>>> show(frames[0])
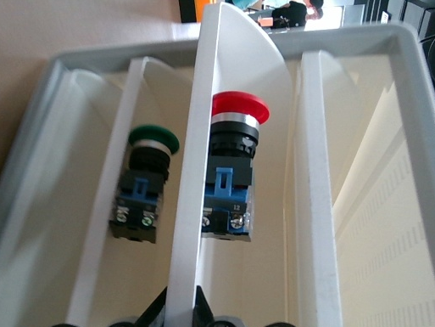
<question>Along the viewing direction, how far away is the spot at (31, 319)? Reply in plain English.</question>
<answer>Maybe 22cm.</answer>
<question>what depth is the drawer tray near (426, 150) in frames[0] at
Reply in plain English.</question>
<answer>About 19cm.</answer>
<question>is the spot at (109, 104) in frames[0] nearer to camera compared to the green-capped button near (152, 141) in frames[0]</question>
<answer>no</answer>
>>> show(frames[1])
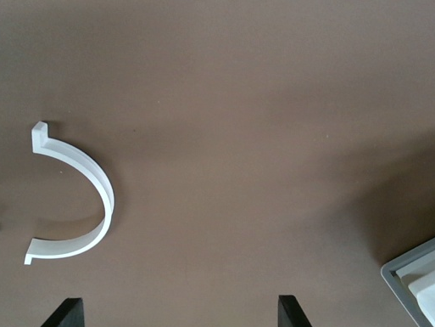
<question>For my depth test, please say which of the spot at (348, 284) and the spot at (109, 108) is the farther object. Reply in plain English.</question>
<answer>The spot at (348, 284) is the farther one.</answer>
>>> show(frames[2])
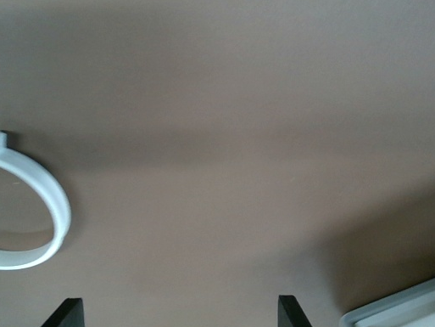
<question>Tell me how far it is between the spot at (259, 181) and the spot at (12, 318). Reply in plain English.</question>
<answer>About 42cm apart.</answer>
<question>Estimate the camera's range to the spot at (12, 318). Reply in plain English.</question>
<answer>Roughly 46cm.</answer>
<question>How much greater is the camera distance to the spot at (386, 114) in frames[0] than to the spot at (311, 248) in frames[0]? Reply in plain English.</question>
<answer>8cm behind.</answer>
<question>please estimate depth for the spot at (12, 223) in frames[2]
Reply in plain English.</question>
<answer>38cm, roughly.</answer>
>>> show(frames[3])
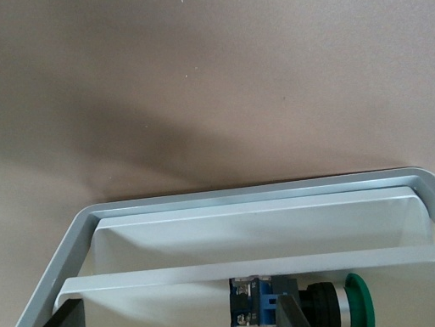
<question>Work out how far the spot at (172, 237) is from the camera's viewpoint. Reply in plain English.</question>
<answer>It's roughly 27cm from the lens.</answer>
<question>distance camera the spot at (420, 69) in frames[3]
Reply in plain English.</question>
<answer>Around 22cm.</answer>
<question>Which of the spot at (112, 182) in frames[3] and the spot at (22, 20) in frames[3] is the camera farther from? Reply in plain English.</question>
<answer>I'd go with the spot at (112, 182) in frames[3].</answer>
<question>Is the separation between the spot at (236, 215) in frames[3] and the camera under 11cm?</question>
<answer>no</answer>
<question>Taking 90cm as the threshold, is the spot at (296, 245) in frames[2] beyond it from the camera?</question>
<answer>no</answer>
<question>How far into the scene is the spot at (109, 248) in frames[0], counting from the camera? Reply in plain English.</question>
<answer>20cm, roughly.</answer>
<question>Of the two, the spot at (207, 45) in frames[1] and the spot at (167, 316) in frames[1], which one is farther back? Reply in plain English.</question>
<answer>The spot at (167, 316) in frames[1] lies farther out.</answer>
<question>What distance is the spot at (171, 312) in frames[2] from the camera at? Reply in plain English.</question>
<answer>Looks like 47cm.</answer>
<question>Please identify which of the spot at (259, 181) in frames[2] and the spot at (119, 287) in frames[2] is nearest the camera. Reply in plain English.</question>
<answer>The spot at (259, 181) in frames[2] is in front.</answer>
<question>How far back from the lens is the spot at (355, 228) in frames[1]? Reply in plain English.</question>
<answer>Looks like 47cm.</answer>
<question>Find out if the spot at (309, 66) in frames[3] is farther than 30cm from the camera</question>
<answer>no</answer>
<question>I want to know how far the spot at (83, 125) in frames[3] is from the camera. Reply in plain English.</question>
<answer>Close to 25cm.</answer>
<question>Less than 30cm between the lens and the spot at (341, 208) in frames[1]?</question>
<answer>no</answer>
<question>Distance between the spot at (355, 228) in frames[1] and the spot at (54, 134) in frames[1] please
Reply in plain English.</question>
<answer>The distance is about 41cm.</answer>
